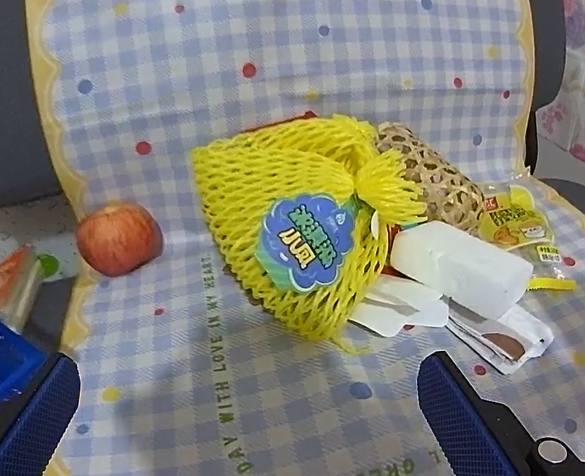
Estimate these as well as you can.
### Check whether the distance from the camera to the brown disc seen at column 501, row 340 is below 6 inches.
No

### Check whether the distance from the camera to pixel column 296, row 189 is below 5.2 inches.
No

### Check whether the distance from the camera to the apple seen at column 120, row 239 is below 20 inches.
Yes

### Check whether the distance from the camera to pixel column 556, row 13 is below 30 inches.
Yes

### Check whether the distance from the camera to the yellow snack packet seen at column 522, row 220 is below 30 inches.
Yes

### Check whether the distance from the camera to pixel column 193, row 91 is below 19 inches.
Yes

